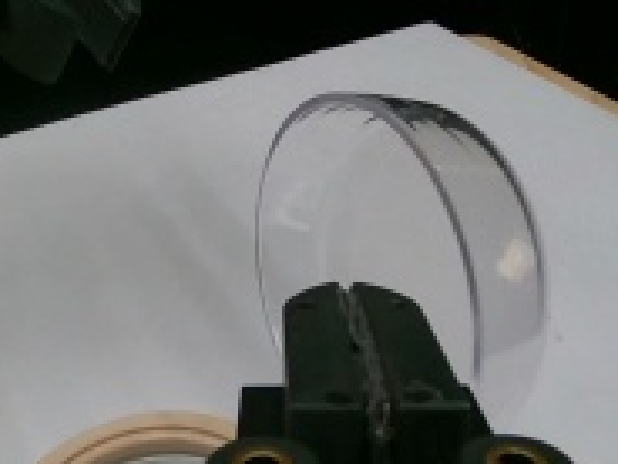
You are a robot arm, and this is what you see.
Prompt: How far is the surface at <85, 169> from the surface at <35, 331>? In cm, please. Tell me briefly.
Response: About 14.0 centimetres, straight-line.

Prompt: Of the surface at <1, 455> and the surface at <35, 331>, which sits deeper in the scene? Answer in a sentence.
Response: The surface at <35, 331> is the more distant one.

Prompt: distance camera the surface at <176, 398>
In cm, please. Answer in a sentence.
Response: I'd say 30.7 centimetres.

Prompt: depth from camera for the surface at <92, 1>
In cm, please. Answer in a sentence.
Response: That's 22.8 centimetres.

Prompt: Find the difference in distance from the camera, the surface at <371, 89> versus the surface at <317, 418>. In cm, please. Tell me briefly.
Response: By about 45.6 centimetres.

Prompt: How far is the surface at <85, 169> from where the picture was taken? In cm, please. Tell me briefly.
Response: 45.1 centimetres.

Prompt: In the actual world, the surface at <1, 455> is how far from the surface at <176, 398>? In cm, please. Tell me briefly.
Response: About 7.4 centimetres apart.

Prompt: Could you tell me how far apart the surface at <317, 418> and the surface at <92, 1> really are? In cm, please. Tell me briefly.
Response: Around 18.9 centimetres, point to point.

